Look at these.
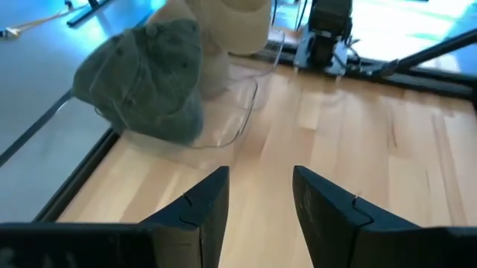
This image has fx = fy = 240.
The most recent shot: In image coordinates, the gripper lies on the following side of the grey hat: right.
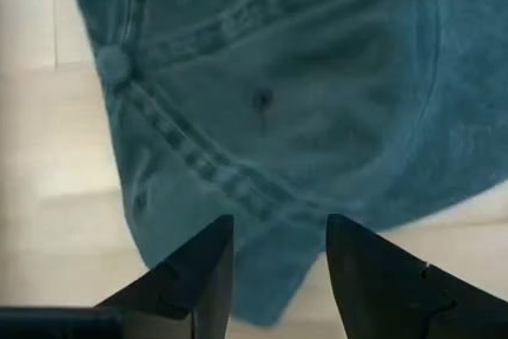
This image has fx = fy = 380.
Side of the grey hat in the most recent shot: right.
